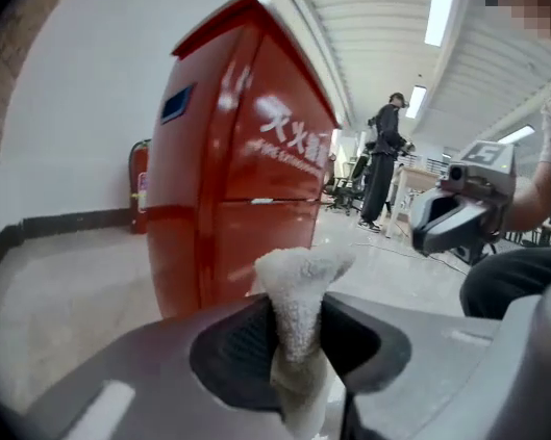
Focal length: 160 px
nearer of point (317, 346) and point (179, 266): Point (317, 346)
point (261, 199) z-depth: 182 mm
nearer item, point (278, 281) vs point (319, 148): Point (278, 281)
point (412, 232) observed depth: 129 mm
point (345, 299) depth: 80 mm
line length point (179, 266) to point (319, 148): 290 mm
